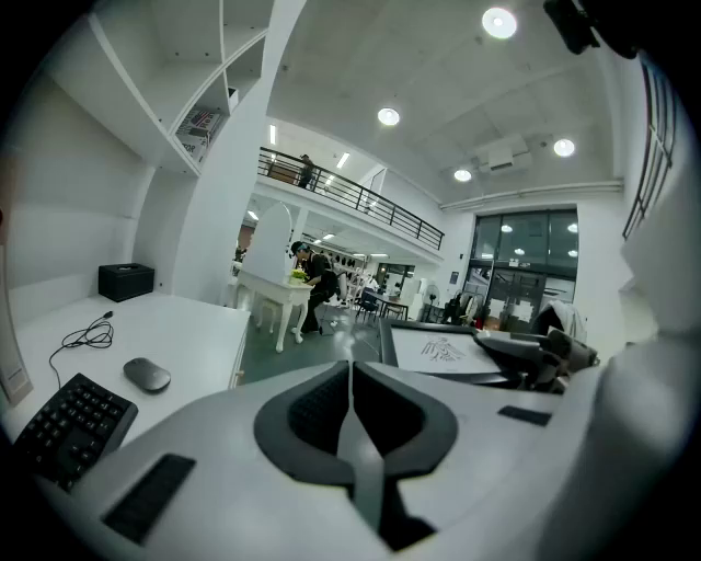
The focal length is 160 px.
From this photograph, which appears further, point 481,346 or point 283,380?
point 481,346

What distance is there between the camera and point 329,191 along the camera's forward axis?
419.4 cm

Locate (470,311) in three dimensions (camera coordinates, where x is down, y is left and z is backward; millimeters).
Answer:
(913, -3609, -4260)

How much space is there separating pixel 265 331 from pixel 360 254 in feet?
15.076

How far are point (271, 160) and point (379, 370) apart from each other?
17.164ft

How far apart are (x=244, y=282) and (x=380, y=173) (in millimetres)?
5667

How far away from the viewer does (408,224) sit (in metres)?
5.318

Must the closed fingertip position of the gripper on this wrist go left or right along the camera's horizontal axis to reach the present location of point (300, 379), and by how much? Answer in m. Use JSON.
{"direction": "left", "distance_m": 0.034}

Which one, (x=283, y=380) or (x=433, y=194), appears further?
(x=433, y=194)

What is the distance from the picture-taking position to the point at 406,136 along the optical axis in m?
3.786

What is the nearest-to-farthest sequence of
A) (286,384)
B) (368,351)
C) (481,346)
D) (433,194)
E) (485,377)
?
(286,384) → (485,377) → (481,346) → (368,351) → (433,194)

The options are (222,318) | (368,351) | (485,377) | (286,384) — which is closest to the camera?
(286,384)

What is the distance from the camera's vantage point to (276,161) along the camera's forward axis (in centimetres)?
363.5

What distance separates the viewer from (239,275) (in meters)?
1.948

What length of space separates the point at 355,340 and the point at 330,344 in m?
0.623

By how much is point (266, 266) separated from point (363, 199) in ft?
13.379

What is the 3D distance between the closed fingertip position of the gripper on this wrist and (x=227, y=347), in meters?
0.456

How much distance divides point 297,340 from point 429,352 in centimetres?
214.3

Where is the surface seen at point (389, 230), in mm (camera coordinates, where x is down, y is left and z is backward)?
(-1574, -1240, -4938)

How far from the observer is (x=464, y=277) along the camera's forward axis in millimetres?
5233

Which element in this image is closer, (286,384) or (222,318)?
(286,384)

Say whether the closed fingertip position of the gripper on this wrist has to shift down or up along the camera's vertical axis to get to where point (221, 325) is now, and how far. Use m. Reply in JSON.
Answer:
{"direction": "down", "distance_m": 0.099}

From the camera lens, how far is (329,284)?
2.300 metres

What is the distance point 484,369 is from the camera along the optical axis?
12.9cm

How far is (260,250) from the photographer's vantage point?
1.765 meters

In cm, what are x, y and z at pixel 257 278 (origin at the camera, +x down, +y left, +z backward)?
(-2.8, 108.6, -181.9)

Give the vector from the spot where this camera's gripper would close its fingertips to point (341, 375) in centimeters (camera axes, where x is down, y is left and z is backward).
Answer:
(0.4, 1.3, 1.7)
